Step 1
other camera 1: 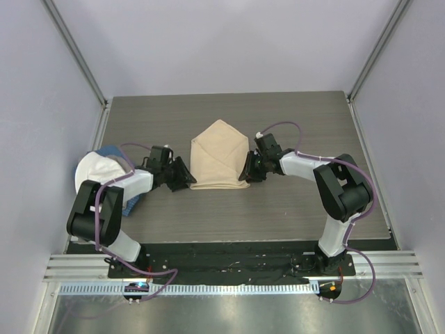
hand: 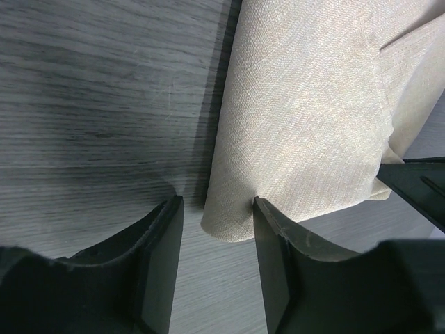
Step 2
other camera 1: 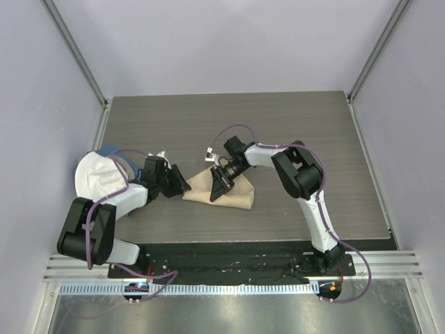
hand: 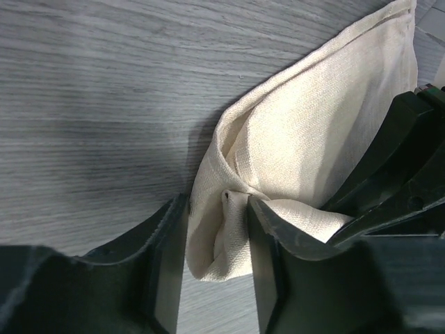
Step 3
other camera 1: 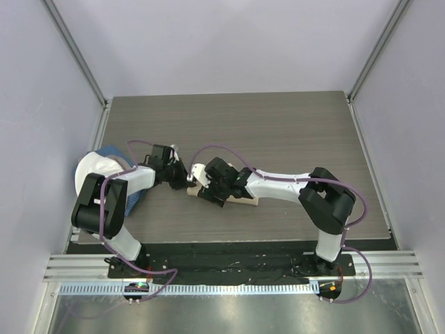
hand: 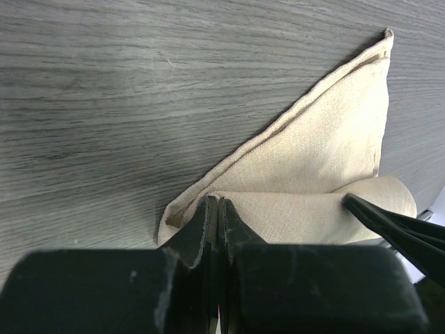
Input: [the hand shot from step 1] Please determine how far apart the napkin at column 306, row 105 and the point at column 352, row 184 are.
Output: 0.097 meters.
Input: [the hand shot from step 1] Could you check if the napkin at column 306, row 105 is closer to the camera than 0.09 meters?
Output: No.
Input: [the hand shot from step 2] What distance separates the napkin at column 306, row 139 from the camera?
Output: 0.187 meters.
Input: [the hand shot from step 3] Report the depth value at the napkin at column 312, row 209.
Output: 0.181 meters.
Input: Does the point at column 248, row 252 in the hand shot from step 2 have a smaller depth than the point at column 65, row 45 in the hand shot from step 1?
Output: No.
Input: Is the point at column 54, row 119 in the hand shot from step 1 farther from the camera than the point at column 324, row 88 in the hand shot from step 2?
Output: No.
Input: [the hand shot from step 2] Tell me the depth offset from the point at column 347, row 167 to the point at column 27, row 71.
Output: -0.121 meters.
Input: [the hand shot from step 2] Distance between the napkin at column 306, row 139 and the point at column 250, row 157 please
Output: 0.054 meters.
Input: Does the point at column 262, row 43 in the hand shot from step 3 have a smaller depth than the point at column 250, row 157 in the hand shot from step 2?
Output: Yes.
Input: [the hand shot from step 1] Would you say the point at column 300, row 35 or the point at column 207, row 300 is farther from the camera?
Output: The point at column 207, row 300.
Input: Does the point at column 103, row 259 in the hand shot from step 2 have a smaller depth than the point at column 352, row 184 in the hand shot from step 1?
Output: Yes.
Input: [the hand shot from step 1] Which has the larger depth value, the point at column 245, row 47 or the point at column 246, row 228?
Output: The point at column 246, row 228.
